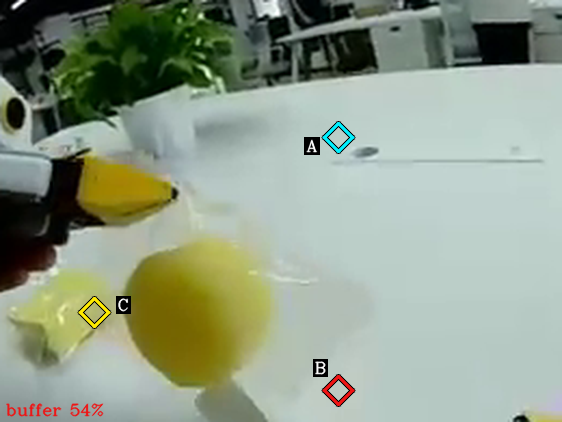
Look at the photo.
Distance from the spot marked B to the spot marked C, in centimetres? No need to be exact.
24 cm.

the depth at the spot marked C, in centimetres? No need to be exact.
39 cm.

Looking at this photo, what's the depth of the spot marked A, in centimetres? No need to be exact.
82 cm.

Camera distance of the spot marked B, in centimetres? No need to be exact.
27 cm.

